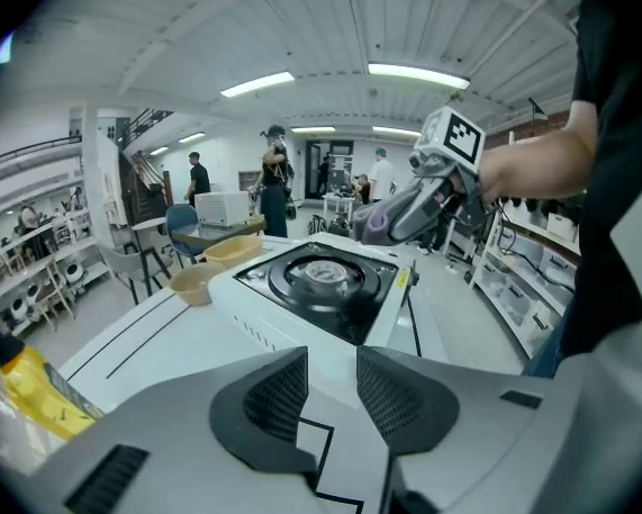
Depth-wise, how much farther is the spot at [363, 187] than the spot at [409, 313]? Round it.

I'd say 2.77m.

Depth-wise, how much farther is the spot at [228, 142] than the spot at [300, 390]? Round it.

I'd say 3.93m.

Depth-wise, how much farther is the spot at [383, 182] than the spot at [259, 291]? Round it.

I'd say 2.61m.

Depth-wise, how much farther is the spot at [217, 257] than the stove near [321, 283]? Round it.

I'd say 0.20m.

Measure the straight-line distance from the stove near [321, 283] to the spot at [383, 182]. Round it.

Estimated: 3.14m.

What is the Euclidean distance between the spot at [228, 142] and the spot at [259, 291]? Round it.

Straight line: 5.61m.

